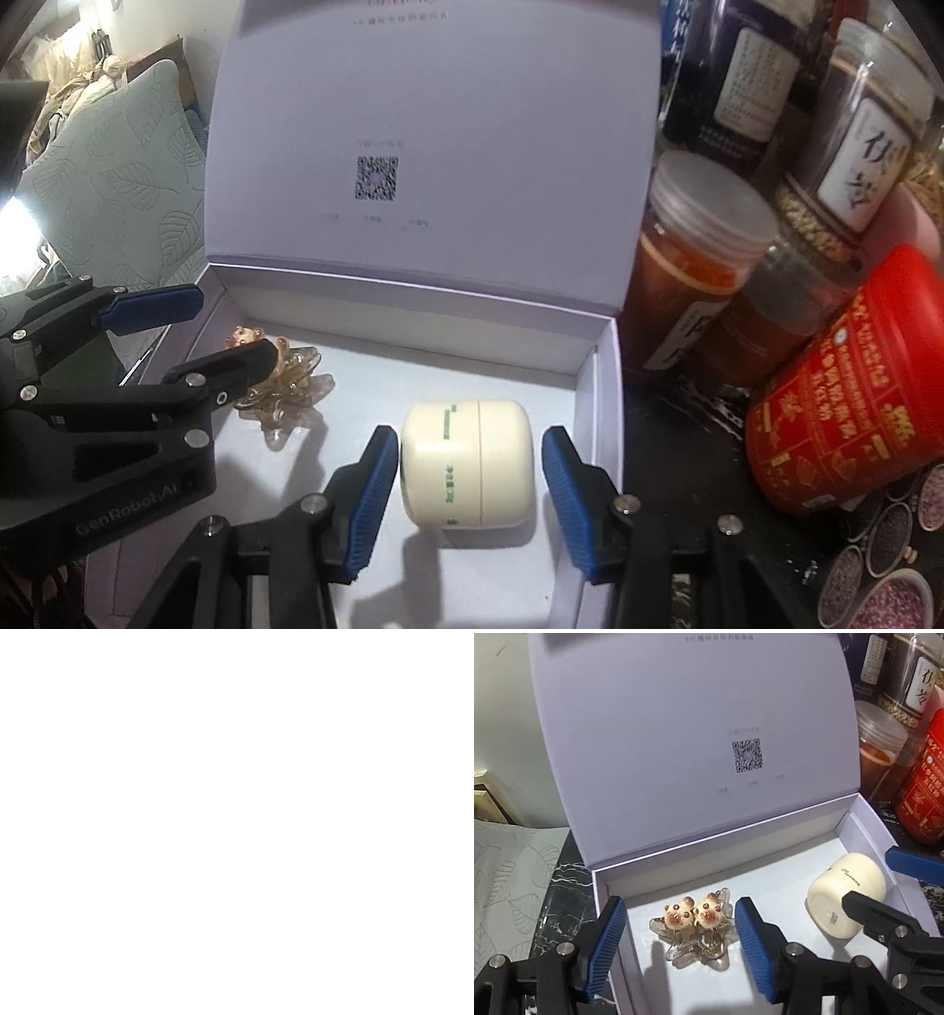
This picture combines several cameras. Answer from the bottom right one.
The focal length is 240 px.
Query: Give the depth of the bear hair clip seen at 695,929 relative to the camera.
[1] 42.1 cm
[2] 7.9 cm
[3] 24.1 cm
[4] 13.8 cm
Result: [4]
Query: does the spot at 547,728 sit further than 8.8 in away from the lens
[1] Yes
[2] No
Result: [2]
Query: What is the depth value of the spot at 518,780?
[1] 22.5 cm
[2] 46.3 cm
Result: [2]
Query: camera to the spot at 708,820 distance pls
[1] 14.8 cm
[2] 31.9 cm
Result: [1]
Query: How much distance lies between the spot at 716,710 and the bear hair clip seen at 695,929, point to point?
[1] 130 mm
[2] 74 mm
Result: [1]
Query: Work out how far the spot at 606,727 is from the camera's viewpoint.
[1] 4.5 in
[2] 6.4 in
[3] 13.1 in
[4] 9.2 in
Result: [1]
